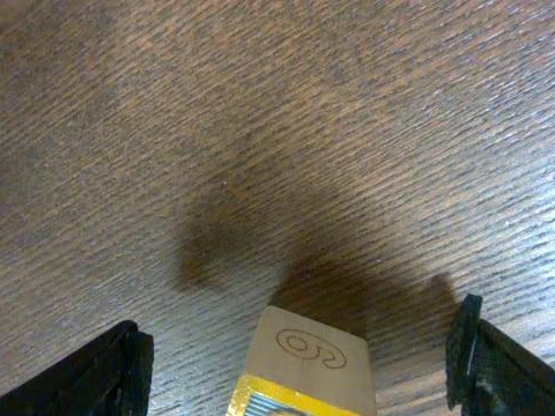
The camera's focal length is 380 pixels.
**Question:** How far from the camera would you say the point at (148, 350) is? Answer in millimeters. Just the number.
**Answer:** 94

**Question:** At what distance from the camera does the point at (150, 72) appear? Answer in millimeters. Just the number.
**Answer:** 99

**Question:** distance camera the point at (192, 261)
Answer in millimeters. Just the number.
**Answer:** 108

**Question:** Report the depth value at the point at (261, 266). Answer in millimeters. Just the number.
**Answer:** 105

